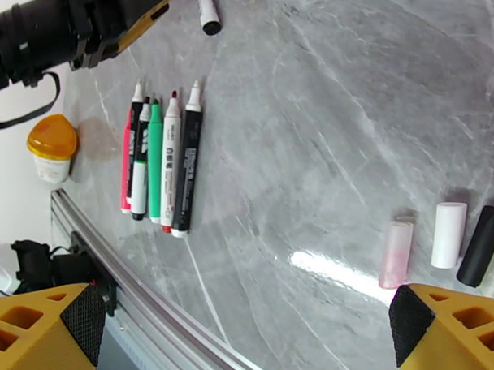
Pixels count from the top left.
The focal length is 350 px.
Judging by eye, the loose caps are 4.9 inches from the camera.
The side of the gripper that the loose caps is on is the right.
